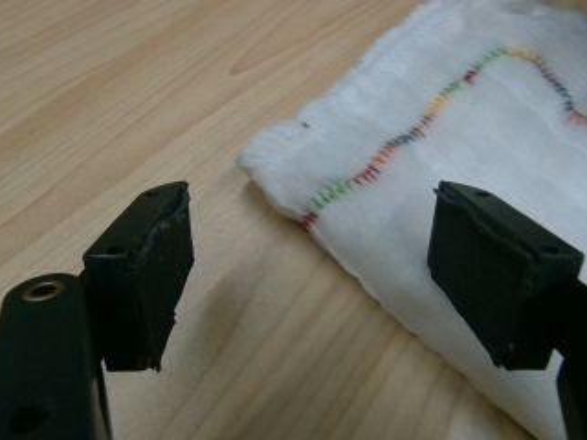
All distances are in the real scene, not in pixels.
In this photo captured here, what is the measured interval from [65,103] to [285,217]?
97 mm

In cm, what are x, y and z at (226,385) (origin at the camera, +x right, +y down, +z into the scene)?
(-1.8, 4.5, 10.8)

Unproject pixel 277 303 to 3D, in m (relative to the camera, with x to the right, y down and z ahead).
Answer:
(-0.005, 0.025, 0.118)

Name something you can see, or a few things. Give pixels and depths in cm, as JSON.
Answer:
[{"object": "cloth", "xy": [520, 120], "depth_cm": 13.2}]

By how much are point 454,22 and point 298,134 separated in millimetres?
93

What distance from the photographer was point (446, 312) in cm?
9.6

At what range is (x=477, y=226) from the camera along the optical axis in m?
0.08

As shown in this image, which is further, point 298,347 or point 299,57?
point 299,57

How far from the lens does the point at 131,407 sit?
0.10 metres

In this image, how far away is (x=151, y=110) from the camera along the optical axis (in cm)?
14.9

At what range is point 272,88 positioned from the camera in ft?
0.51

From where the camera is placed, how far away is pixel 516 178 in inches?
4.62

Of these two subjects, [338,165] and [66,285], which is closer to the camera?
[66,285]

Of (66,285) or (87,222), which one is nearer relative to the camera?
(66,285)

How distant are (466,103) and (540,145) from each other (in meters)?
0.03

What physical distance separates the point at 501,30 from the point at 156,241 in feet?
0.51

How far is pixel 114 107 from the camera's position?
0.15 meters

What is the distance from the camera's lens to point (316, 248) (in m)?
0.13
